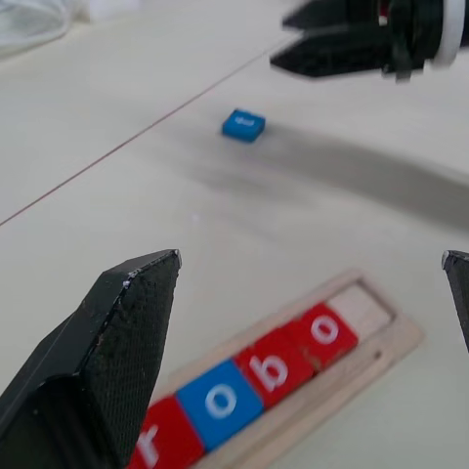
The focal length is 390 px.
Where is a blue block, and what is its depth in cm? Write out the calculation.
Position in the image: (220, 403)
Edges: (192, 421), (249, 386)
Size in pixels = √((249 - 192)² + (421 - 386)²) = 67 px
True size ≈ 3.0 cm
Distance = focal length × true size / size in pixels = 390 × 3.0 / 67 = 17.5 cm
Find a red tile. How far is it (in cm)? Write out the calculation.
Position in the image: (272, 363)
Edges: (257, 341), (291, 391)
Size in pixels = √((291 - 257)² + (391 - 341)²) = 60 px
True size ≈ 3.1 cm
Distance = focal length × true size / size in pixels = 390 × 3.1 / 60 = 20.1 cm
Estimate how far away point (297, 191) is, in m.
0.298
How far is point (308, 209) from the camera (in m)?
0.285
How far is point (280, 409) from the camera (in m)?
0.185
